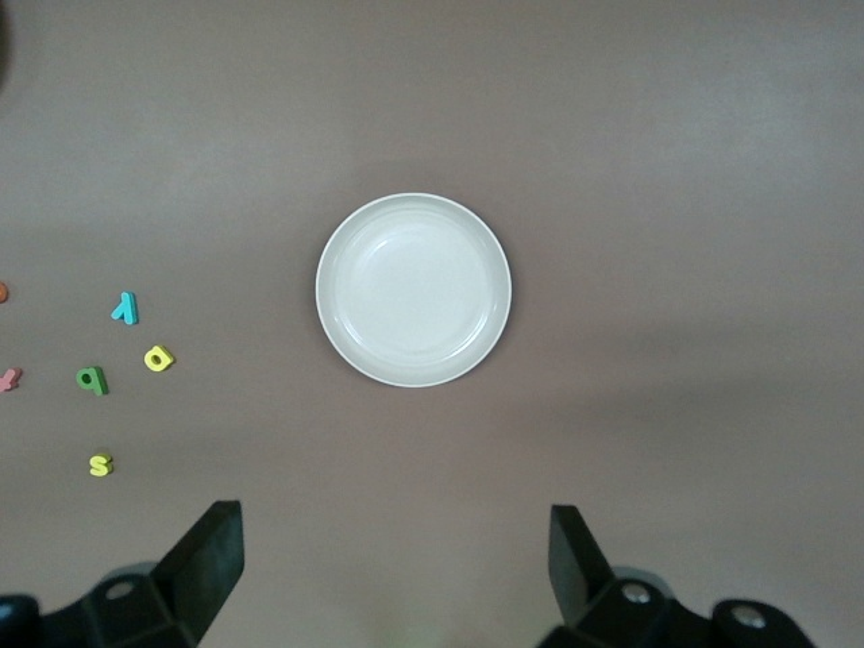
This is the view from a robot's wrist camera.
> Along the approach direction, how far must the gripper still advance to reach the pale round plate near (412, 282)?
40 cm
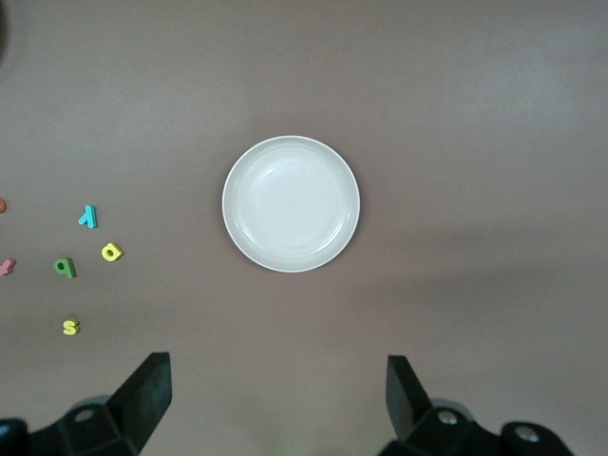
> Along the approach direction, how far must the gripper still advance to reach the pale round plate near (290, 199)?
40 cm
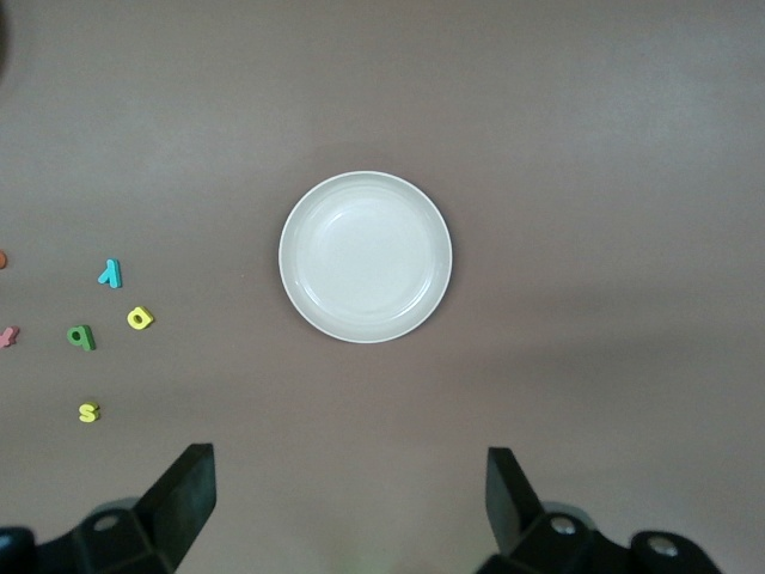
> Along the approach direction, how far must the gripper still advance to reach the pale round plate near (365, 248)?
40 cm
